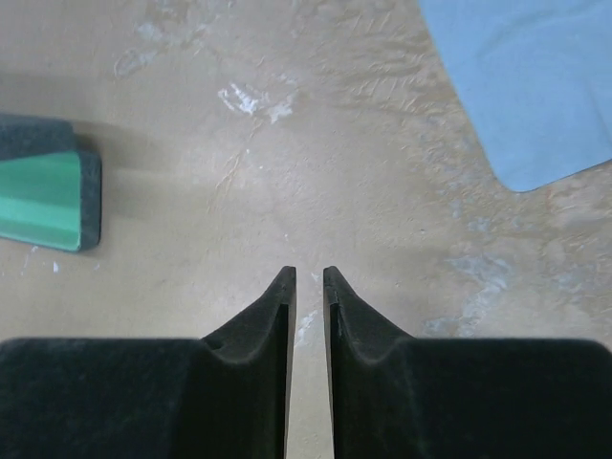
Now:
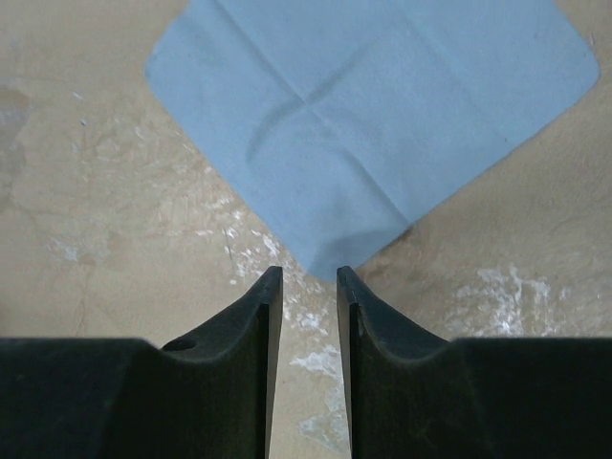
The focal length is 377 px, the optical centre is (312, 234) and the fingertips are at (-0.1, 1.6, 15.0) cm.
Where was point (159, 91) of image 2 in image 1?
out of view
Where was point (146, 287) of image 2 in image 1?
[317, 155]
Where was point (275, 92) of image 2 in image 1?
out of view
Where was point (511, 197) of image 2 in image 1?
out of view
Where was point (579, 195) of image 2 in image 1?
out of view
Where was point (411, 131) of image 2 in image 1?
out of view
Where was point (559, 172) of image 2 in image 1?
out of view
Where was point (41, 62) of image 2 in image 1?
out of view
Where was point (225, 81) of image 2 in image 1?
out of view
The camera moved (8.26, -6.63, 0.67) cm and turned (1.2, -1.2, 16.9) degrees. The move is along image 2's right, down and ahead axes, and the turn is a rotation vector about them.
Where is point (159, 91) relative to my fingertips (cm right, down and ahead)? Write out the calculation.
Same point in image 1: out of view, so can't triangulate
Depth ≈ 17.3 cm
Right of the camera = (x - centre x) · depth / focal length = (159 - 312) · 17.3 / 377 = -7.0 cm
Down from the camera = (y - centre y) · depth / focal length = (91 - 234) · 17.3 / 377 = -6.6 cm
From the fingertips = (right, down, depth) - fingertips = (-7.0, -6.6, 17.3) - (-0.1, 1.6, 15.0) = (-6.9, -8.2, 2.3) cm
Between the fingers? no
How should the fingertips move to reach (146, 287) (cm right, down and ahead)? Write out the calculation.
Same point in image 1: (317, 155)
Lens distortion: small
Corrected for the turn = (317, 155) rotated by (-1.2, 1.2, -16.9) degrees = (303, 164)
Shift in x = 303 - 146 = 157 px
Pixels from centre = 303 - 312 = -9 px
Depth = (focal length · move right - pixels from centre · move ahead) / shift = (377 · 8.26 - (-9) · 0.67) / 157 = (3114.02 - (-6.03)) / 157 = 3120.05 / 157 = 19.9 cm
Right of the camera = (x - centre x) · depth / focal length = (146 - 312) · 19.9 / 377 = -8.8 cm
Down from the camera = (y - centre y) · depth / focal length = (287 - 234) · 19.9 / 377 = 2.8 cm
From the fingertips = (right, down, depth) - fingertips = (-8.8, 2.8, 19.9) - (-0.1, 1.6, 15.0) = (-8.7, 1.2, 4.9) cm
Between the fingers? no
